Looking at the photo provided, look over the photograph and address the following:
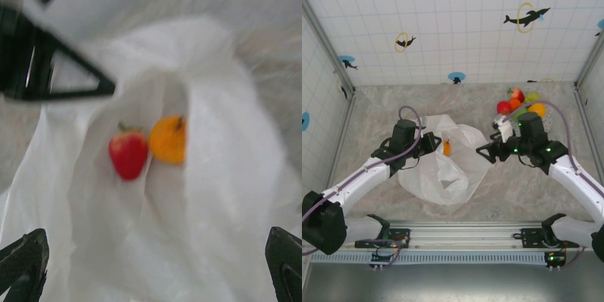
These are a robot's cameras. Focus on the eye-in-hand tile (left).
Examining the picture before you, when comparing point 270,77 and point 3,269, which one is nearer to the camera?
point 3,269

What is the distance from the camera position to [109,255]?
321 millimetres

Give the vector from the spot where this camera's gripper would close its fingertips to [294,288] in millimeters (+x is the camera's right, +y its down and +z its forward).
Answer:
(44, 10, -15)

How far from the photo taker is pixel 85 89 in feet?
0.713

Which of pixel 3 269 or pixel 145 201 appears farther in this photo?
pixel 145 201

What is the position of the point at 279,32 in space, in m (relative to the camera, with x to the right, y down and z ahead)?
(0.230, -0.212, 0.435)

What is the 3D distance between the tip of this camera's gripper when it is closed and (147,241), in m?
0.234

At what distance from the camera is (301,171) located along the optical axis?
300 mm

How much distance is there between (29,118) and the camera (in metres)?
0.528

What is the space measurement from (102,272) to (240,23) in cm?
50.2

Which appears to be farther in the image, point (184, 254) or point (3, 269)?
point (184, 254)

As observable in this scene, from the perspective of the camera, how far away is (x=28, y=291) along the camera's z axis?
3.22 inches

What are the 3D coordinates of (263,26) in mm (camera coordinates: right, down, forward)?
(211, -235, 456)

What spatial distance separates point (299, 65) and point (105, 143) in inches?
13.26

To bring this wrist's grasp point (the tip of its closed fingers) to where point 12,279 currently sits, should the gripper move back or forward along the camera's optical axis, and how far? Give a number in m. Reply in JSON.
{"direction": "back", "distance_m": 0.022}

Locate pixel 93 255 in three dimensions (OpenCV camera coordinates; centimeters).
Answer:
(-7.7, 14.0, 32.7)

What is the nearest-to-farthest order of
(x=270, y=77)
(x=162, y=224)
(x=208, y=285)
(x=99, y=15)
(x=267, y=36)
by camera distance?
(x=208, y=285) < (x=162, y=224) < (x=270, y=77) < (x=267, y=36) < (x=99, y=15)

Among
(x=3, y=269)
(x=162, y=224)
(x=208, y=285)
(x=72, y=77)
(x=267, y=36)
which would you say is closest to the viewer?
(x=3, y=269)

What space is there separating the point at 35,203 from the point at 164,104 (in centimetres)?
27.6

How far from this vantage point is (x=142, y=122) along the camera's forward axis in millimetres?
421

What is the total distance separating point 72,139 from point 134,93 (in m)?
0.261

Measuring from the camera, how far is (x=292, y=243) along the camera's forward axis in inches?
3.02

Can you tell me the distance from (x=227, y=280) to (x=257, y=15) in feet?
1.559

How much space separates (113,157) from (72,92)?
15.6cm

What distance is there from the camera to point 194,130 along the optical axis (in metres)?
0.184

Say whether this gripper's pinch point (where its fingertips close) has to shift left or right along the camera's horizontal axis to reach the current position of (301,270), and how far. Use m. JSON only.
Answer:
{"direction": "right", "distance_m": 0.042}

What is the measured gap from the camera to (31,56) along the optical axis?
0.193 metres
